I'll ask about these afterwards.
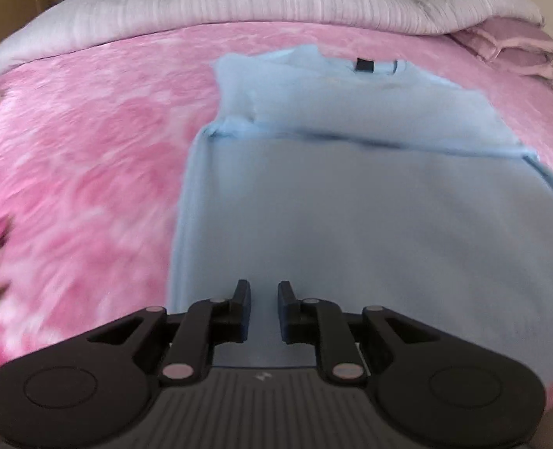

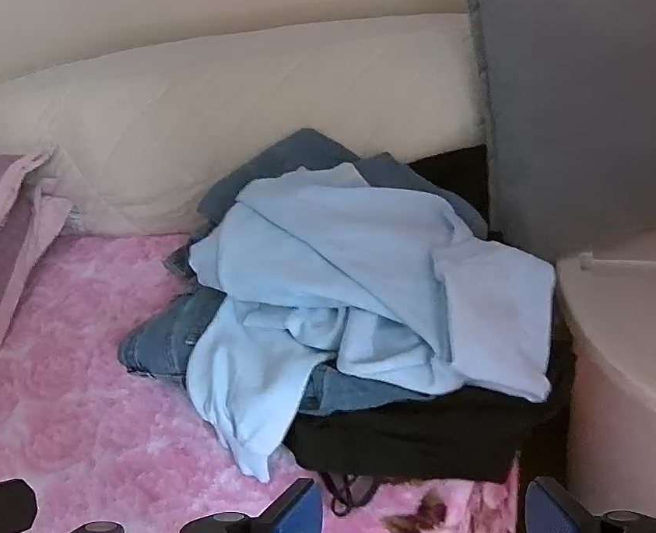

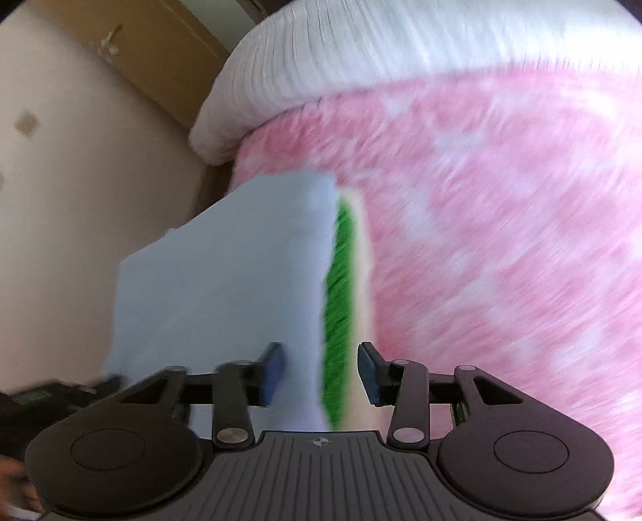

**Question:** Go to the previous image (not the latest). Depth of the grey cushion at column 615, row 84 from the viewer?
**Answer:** 57.9 centimetres.

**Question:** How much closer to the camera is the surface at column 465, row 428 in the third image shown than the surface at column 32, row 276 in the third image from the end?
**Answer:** 10.1 centimetres.

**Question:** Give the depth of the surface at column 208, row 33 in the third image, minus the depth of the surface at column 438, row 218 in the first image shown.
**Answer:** 108.4 centimetres.

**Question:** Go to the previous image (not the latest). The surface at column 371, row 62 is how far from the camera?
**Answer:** 70.3 centimetres.

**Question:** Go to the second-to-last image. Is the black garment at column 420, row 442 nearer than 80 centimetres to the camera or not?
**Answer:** Yep.

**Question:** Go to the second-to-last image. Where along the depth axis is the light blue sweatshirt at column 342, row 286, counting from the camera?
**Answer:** 54.3 centimetres.

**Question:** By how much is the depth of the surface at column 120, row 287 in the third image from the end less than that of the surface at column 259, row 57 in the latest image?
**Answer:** 25.5 centimetres.

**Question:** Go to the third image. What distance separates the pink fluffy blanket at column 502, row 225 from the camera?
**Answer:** 25.3 centimetres.

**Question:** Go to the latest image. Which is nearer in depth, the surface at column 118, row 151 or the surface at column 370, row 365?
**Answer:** The surface at column 370, row 365.

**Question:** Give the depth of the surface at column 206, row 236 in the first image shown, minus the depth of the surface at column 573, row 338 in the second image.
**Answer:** -43.1 centimetres.

